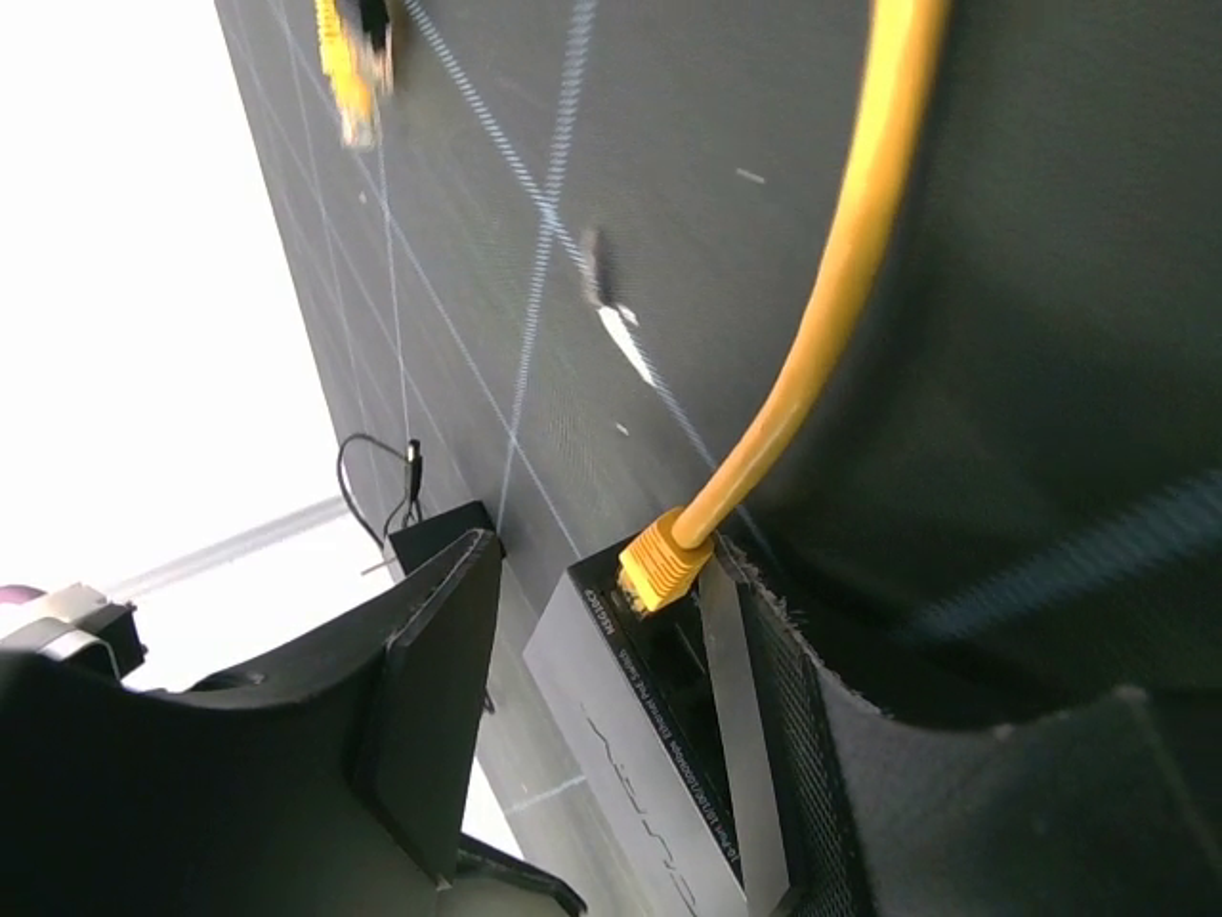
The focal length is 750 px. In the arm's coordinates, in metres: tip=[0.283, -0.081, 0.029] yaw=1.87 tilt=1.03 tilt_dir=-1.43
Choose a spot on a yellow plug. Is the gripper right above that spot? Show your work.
Yellow plug: at (665, 564)
Going straight down, the gripper lands at: (625, 536)
Error right in the picture ≈ 0.012 m
Error up in the picture ≈ 0.002 m
Picture right, in the arm's axes = (cos(yaw), sin(yaw)) = (cos(1.87), sin(1.87)) = (-0.295, 0.956)
Picture up, in the arm's axes = (-sin(yaw), cos(yaw)) = (-0.956, -0.295)
Move = error right × picture right + error up × picture up = 0.012 × (-0.295, 0.956) + 0.002 × (-0.956, -0.295) = (-0.005, 0.011) m
Target = tip + move = (0.283, -0.081) + (-0.005, 0.011) = (0.278, -0.070) m
Length of the move = √((-0.005)² + 0.011²) = 0.012 m
Lined up (within 0.02 m)? 0.012 < 0.02, so yes
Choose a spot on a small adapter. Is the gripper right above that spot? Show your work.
Small adapter: at (415, 465)
Going straight down, the gripper lands at: (625, 536)
Error right in the picture ≈ -0.177 m
Error up in the picture ≈ -0.122 m, ignoring height (the point only appears above the landing spot because of the viewpoint)
Picture right, in the arm's axes = (cos(yaw), sin(yaw)) = (cos(1.87), sin(1.87)) = (-0.295, 0.956)
Picture up, in the arm's axes = (-sin(yaw), cos(yaw)) = (-0.956, -0.295)
Move = error right × picture right + error up × picture up = -0.177 × (-0.295, 0.956) + (-0.122) × (-0.956, -0.295) = (0.169, -0.133) m
Target = tip + move = (0.283, -0.081) + (0.169, -0.133) = (0.452, -0.214) m
Length of the move = √(0.169² + (-0.133)²) = 0.215 m
Lined up (within 0.02 m)? 0.215 ≥ 0.02, so no
